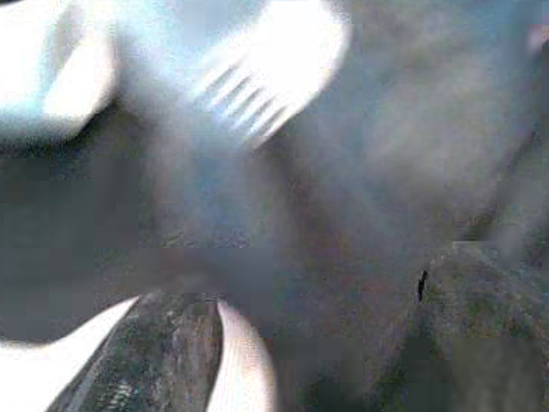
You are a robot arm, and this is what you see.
What's the as-the-crow-flies distance from point (495,387) to point (213,317)? In millimetres, please. Return JSON.
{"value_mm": 46}
Which has more distance from the camera: point (220,352) or point (490,338)? Return JSON.
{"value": "point (220,352)"}
How long would a straight line from point (490,338) to point (481,317) be? In millimetres, please. Return JSON.
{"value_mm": 3}
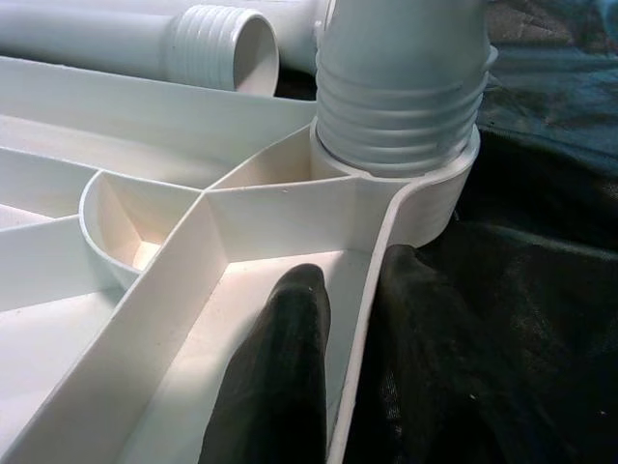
What's the as-the-crow-flies distance from point (576,226) to point (31,317)? In millimetres, please. Return JSON.
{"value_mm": 182}
Which has more distance from the camera: point (31,317) or point (344,189)? Return JSON.
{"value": "point (31,317)"}
How long would a straight line from point (586,262) to point (369,38) be? In millimetres, please. Return JSON.
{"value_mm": 91}
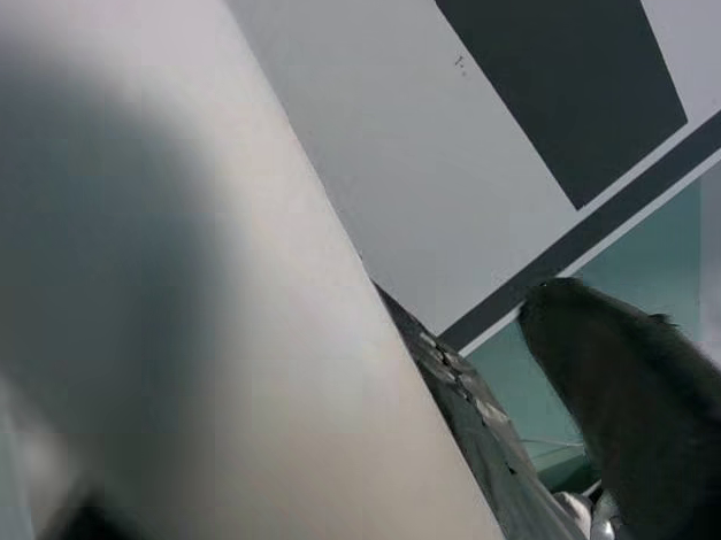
What's the as-the-crow-flies distance from point (291,478) to point (82,261)? In millimetres, please. Return JSON.
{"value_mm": 53}
Which has more distance from the camera: point (40,319) or point (81,441)? Return JSON.
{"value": "point (81,441)"}
How long would a straight line from point (17,106) to point (214,483) be? In millimetres, please. Return JSON.
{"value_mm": 83}
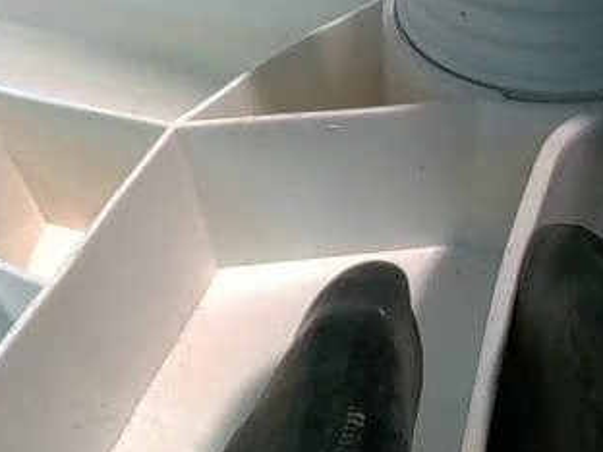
What's the as-the-crow-flies distance from point (571,72) to point (192,431)? In millimetres, please. Return JSON.
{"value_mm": 75}
Which has more distance from the camera: point (335,393) or point (571,72)? Return JSON.
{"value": "point (571,72)"}
How long would a straight line from point (526,4) to point (445,217) be? In millimetres, please. Return JSON.
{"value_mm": 40}
